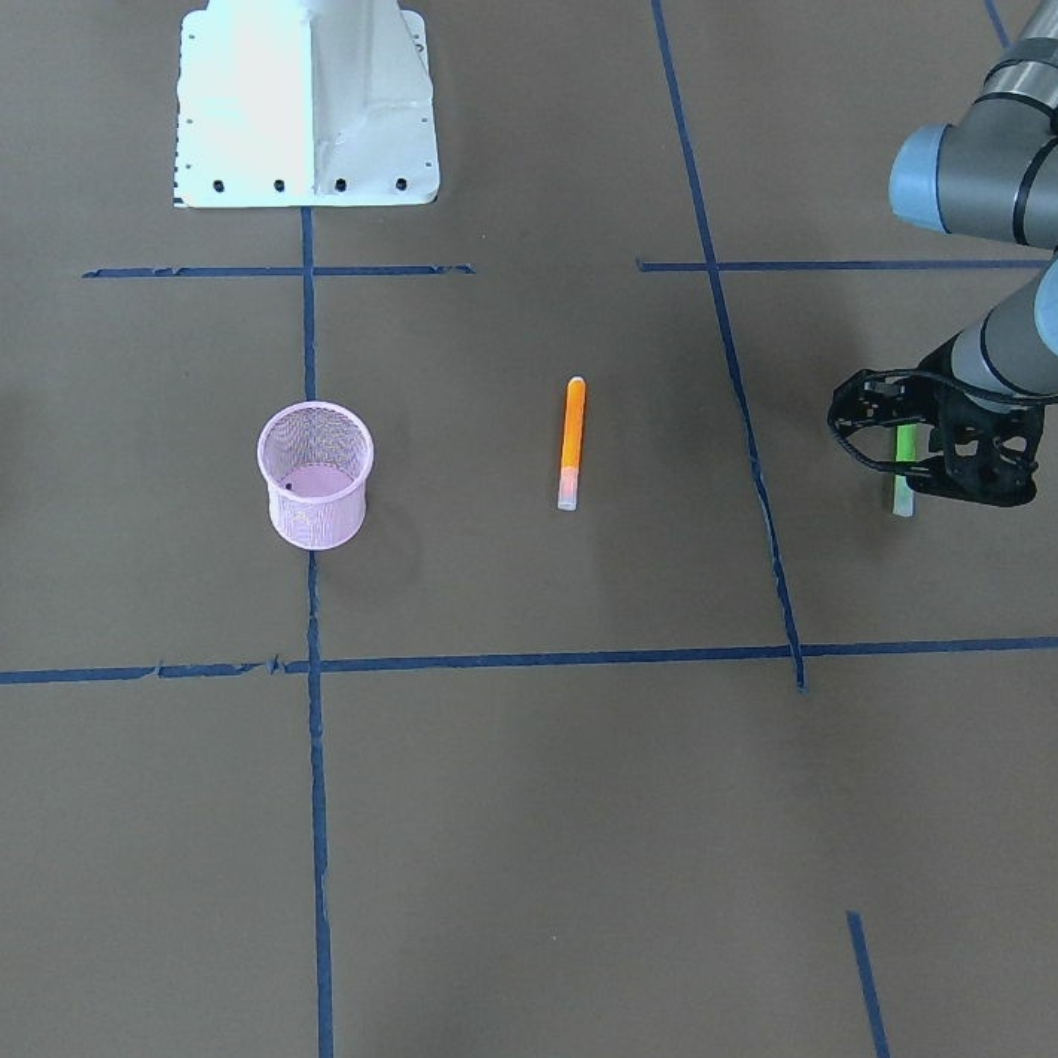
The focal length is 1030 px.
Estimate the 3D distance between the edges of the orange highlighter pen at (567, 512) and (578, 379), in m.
0.132
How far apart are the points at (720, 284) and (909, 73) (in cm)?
38.7
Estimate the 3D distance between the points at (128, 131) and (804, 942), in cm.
97.0
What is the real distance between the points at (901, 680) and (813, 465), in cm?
20.4
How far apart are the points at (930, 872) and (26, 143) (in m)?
1.056
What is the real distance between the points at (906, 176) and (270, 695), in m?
0.629
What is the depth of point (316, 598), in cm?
85.6
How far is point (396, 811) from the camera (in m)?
0.788
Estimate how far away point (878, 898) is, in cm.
77.9
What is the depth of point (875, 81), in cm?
113.7
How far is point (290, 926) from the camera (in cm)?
75.3
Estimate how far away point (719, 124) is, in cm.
110.1
